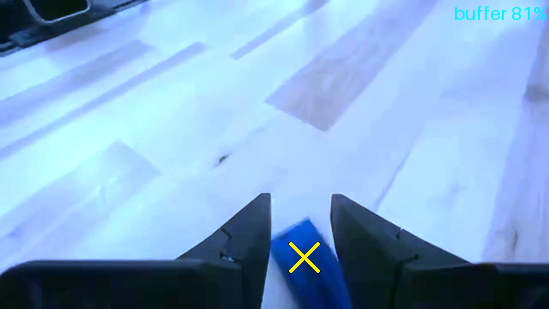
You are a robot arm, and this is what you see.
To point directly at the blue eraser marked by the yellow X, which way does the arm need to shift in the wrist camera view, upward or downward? down
